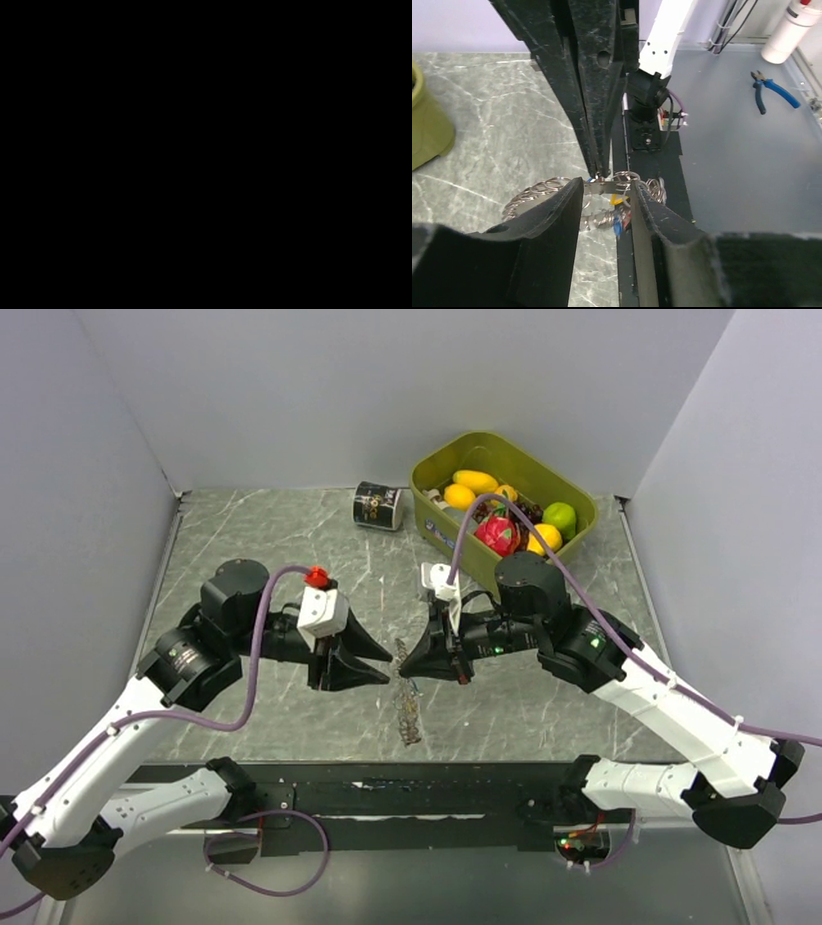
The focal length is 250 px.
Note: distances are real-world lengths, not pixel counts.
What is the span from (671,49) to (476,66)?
1.759 ft

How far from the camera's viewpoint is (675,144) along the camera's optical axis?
1.891 feet

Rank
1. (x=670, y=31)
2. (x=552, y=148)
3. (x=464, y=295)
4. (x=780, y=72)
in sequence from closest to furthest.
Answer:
(x=464, y=295)
(x=670, y=31)
(x=552, y=148)
(x=780, y=72)

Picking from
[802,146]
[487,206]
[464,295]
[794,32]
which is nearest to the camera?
[464,295]

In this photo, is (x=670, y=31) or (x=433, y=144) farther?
(x=433, y=144)

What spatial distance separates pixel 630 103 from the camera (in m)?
0.620

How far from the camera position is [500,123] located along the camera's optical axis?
587 mm

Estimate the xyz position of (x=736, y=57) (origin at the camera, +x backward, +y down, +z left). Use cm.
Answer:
(-75.3, -29.7, -36.4)

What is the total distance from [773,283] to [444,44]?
3.079 ft

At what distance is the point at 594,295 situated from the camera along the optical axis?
418mm

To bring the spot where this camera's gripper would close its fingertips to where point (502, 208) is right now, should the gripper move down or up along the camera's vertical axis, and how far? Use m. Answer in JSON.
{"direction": "down", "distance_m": 0.086}

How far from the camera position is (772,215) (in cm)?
50.3

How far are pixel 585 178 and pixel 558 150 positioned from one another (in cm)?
9.1

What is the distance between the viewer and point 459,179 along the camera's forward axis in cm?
51.0

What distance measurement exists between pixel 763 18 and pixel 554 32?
0.928 m

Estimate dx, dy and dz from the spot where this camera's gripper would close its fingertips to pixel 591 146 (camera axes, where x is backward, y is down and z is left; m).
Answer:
(-0.007, -0.023, 0.010)

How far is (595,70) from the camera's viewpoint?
0.422ft

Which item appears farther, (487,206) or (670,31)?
(487,206)

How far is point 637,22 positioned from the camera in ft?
0.474

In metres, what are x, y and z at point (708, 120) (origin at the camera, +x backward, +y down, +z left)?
(-0.619, -0.086, -0.228)

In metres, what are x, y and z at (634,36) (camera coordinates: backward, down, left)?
(-0.151, -0.072, -0.011)

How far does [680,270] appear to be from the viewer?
4.7 centimetres

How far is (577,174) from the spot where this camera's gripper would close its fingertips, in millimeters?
388

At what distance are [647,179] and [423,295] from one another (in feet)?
1.657

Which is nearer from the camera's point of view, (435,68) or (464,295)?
(464,295)

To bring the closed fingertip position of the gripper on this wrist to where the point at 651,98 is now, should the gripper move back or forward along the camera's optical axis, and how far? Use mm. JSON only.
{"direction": "forward", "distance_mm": 344}

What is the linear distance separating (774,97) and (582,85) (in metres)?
0.711
